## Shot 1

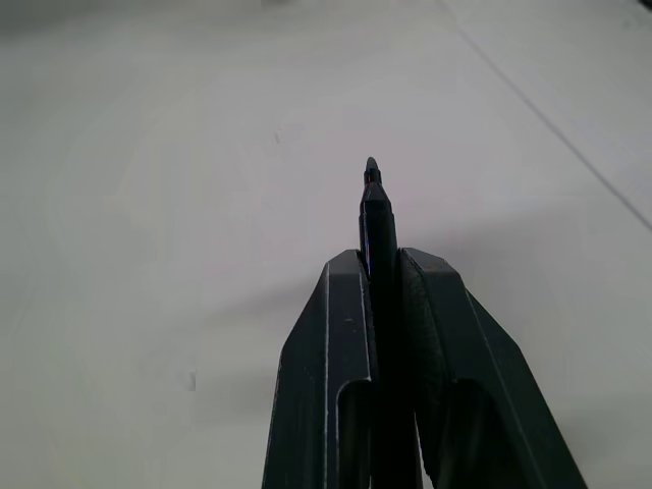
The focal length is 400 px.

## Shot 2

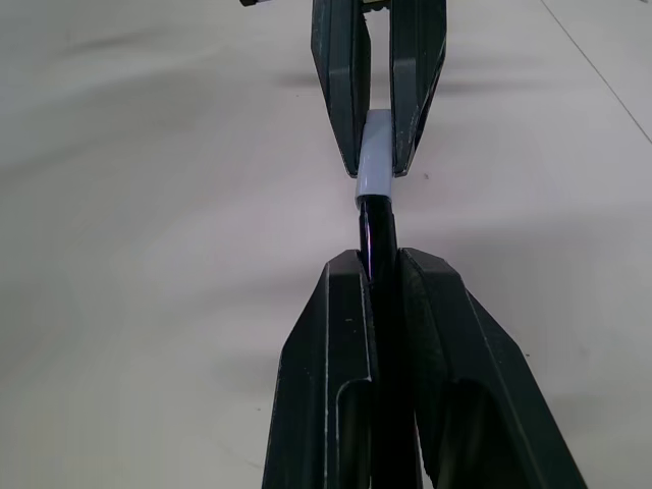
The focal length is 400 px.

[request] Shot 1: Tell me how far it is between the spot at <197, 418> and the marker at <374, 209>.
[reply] About 9.8 centimetres
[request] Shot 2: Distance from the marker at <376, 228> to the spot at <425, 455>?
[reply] About 4.8 centimetres
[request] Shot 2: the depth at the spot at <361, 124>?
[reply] About 11.0 centimetres
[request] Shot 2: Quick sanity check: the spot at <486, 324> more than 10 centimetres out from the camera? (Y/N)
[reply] N
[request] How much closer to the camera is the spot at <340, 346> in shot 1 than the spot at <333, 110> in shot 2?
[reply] 4.7 centimetres
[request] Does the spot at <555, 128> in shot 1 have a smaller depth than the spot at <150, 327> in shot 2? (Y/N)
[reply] N
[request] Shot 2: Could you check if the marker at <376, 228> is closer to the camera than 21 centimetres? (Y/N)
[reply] Y
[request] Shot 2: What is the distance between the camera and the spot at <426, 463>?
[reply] About 6.3 centimetres
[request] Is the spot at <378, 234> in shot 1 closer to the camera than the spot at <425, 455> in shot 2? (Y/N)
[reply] N
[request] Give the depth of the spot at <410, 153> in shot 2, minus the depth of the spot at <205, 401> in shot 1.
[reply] -3.5 centimetres
